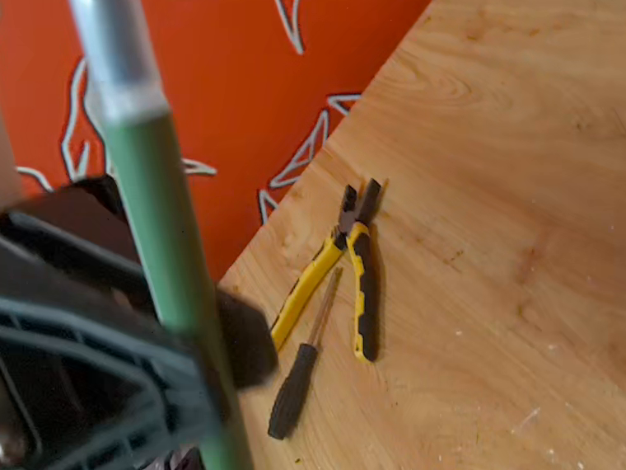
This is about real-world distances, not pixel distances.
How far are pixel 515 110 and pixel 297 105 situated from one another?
28.5cm

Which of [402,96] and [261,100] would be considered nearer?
[402,96]

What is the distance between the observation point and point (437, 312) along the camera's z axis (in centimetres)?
39.6

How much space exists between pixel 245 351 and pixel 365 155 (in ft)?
1.54

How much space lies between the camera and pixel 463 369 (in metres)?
0.36

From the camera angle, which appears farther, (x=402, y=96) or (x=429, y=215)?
(x=402, y=96)

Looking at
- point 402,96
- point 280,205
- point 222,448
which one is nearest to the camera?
point 222,448

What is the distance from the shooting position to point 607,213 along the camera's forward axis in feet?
1.11

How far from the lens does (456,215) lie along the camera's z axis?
0.43 m

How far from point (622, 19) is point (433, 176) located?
0.17 metres

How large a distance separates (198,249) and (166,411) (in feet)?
0.10

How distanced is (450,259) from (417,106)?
186 mm

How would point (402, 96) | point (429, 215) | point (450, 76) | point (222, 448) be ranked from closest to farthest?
point (222, 448) < point (429, 215) < point (450, 76) < point (402, 96)

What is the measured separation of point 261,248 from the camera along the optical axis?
0.62m

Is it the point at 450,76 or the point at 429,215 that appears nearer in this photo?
the point at 429,215

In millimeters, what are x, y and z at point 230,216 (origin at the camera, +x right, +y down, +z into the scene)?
(-102, -21, 676)

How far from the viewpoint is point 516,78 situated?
0.46m

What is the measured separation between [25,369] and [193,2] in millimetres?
517

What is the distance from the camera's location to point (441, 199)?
45.1 cm

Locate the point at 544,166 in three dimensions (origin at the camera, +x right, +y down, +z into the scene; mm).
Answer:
(163, -46, 393)

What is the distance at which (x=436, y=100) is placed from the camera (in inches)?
20.55

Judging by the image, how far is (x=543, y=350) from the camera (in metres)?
0.33

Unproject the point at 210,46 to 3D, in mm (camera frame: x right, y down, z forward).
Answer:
(-111, -190, 599)
